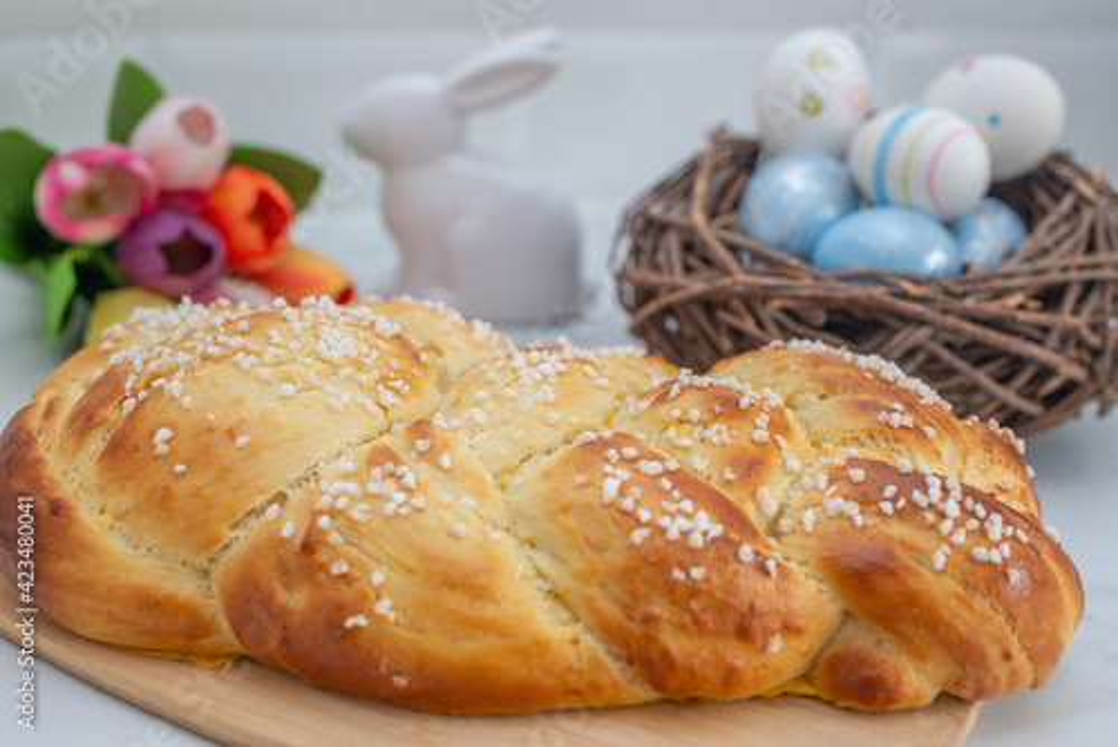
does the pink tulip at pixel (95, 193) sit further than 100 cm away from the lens no
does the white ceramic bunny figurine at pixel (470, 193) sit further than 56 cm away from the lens yes
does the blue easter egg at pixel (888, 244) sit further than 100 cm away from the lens no
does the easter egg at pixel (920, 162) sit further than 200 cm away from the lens no
